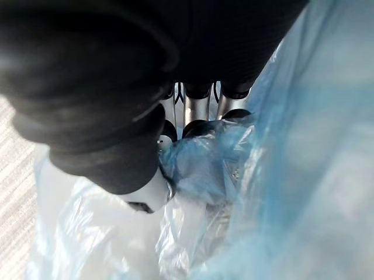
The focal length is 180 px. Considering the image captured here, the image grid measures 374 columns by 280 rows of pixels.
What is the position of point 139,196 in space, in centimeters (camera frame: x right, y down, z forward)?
(-2.4, 2.8, 9.9)

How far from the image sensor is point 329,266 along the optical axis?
0.17 m

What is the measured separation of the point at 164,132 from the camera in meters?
0.12

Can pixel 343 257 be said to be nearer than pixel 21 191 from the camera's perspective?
Yes

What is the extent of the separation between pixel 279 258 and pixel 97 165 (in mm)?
199

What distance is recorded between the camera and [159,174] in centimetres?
10.1

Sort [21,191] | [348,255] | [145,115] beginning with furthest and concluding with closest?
[21,191] → [348,255] → [145,115]

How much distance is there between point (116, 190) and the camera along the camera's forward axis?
0.279 ft

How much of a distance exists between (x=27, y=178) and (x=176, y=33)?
2.141 ft

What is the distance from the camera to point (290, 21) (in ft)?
0.22

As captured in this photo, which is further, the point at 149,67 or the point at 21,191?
the point at 21,191

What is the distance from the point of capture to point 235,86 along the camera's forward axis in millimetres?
111

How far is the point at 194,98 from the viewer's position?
132 mm

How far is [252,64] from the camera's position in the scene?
0.267ft

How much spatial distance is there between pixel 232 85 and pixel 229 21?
0.178ft

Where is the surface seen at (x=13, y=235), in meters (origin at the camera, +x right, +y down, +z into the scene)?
(-0.436, 0.230, 0.452)

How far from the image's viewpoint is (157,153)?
0.08 m

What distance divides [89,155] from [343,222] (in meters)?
0.24

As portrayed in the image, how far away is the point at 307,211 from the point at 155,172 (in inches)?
6.67

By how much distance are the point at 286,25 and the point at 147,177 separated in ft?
0.29

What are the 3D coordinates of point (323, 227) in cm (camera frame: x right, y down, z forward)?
(14.2, 8.1, 17.7)

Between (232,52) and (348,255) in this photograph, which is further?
(348,255)

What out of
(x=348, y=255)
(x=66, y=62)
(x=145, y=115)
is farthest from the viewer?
(x=348, y=255)
